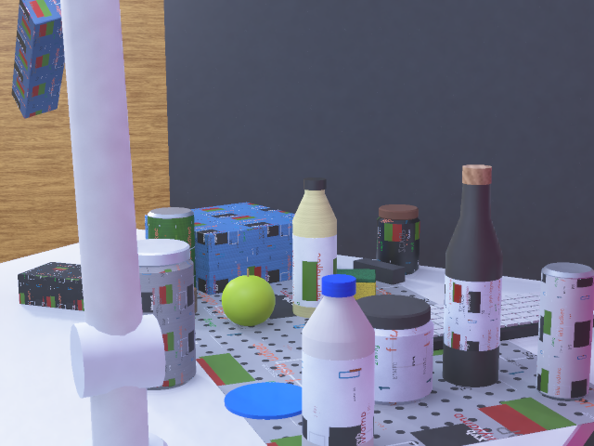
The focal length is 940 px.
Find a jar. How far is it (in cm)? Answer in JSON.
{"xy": [398, 236], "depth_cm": 144.2}
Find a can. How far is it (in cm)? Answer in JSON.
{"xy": [565, 331], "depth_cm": 93.5}
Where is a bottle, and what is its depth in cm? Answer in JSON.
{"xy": [338, 369], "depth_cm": 79.8}
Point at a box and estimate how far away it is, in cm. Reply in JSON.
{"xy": [38, 57], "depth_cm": 105.9}
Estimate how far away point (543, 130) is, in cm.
151.6
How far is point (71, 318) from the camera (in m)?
1.244
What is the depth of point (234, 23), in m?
1.786
